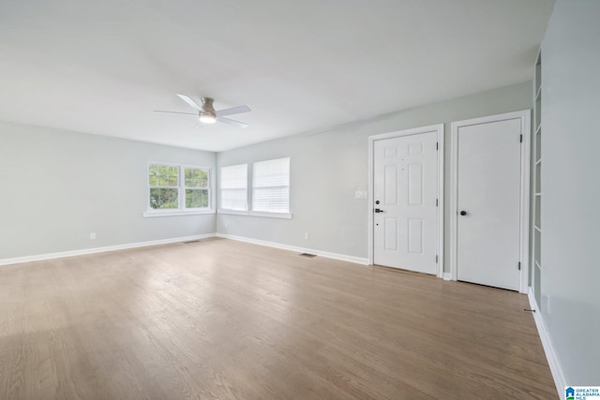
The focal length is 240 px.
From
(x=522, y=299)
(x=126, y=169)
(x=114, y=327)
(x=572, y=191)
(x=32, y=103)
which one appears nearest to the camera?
(x=572, y=191)

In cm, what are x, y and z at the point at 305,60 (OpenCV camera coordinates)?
(5, -142, 241)

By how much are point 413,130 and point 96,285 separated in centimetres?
510

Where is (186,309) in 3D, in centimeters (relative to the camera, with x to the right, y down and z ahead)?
(-121, 117, 253)

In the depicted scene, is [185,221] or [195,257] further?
[185,221]

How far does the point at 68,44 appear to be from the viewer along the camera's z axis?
6.98 feet

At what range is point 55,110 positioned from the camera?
372 cm

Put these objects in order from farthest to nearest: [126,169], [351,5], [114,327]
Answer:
[126,169] > [114,327] > [351,5]

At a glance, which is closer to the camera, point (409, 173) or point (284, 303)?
point (284, 303)

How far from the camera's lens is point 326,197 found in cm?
478

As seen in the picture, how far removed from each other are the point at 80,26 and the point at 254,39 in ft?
4.54

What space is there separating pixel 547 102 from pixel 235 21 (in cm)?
259

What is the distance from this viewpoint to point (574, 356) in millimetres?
1258

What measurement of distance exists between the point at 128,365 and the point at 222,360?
2.12ft

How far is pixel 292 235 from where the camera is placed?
5383 mm

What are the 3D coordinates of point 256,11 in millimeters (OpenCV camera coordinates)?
(-326, -1407, 1773)

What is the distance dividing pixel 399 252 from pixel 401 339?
6.77ft

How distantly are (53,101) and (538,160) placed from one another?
625cm

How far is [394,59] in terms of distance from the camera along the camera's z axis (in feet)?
7.86

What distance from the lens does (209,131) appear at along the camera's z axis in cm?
497

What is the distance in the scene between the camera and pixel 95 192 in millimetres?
5164

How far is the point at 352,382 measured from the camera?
151cm

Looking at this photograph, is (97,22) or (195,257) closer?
(97,22)
